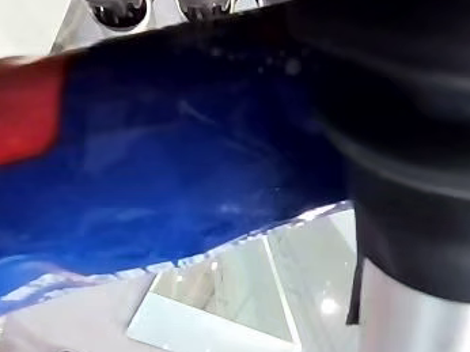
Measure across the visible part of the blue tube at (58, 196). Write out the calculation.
Real size ≈ 5.2 cm
Endpoints: (13, 57), (87, 284)
Apparent size = √((87 - 13)² + (284 - 57)²) = 239 px
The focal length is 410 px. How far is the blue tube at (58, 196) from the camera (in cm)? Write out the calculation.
Distance = focal length · real size / apparent size = 410 · 5.2 / 239 = 8.9 cm
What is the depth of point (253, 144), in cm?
7.7
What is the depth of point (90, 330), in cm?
82.1
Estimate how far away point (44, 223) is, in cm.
8.6
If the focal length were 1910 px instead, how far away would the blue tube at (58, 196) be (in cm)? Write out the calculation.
Distance = focal length · real size / apparent size = 1910 · 5.2 / 239 = 41.6 cm
